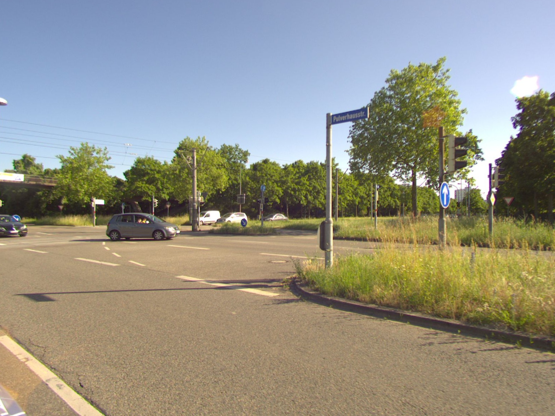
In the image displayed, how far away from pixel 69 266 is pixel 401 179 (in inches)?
1151

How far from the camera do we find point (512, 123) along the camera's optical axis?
3237 centimetres

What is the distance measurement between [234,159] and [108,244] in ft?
168

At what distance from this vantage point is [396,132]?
2674cm

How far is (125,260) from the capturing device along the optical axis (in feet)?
38.0

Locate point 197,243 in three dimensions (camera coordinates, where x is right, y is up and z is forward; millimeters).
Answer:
(-4167, -1812, 18285)

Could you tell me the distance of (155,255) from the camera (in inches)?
518

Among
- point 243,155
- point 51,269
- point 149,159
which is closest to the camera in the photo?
point 51,269

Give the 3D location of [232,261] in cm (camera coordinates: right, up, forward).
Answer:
(-142, -162, 1106)

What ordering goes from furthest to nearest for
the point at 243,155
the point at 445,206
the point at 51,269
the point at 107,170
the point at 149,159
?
the point at 243,155 → the point at 149,159 → the point at 107,170 → the point at 51,269 → the point at 445,206

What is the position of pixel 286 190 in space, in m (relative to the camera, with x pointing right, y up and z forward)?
(1.70, 3.17, 67.70)

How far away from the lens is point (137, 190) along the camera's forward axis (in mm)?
56806

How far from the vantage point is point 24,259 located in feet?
40.1

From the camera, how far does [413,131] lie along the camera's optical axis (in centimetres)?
2644

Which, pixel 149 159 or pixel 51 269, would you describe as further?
pixel 149 159

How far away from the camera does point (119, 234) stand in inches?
787

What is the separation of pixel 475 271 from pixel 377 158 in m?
23.5

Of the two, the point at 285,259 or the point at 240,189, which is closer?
the point at 285,259

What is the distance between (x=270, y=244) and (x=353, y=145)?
60.7 feet

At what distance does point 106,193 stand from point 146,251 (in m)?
39.5

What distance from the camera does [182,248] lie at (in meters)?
15.7

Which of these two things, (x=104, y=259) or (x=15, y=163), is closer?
(x=104, y=259)

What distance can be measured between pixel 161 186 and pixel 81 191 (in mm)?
16356
